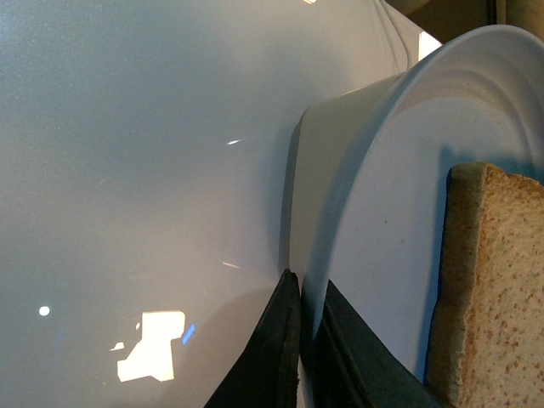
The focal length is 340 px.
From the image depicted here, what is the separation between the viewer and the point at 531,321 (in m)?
0.147

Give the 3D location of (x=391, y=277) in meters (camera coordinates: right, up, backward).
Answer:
(0.046, -0.026, -0.129)

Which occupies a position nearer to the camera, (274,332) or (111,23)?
(274,332)

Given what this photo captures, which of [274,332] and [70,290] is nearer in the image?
[274,332]

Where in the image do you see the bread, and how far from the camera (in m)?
[494, 288], 0.138 m

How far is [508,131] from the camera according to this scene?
0.164 metres

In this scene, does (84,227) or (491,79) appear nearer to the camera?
(491,79)

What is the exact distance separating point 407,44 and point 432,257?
55.8 cm

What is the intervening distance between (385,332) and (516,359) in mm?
64

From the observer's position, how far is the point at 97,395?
0.315 meters

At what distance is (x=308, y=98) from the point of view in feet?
1.520

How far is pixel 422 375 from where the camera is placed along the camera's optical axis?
0.459 feet

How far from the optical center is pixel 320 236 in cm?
8.6

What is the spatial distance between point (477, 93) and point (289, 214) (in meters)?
0.307

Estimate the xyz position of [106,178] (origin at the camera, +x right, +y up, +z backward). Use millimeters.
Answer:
(-158, 28, -324)

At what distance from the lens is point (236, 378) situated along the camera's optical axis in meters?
0.063

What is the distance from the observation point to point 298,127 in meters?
0.451

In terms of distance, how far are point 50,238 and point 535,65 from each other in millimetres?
353
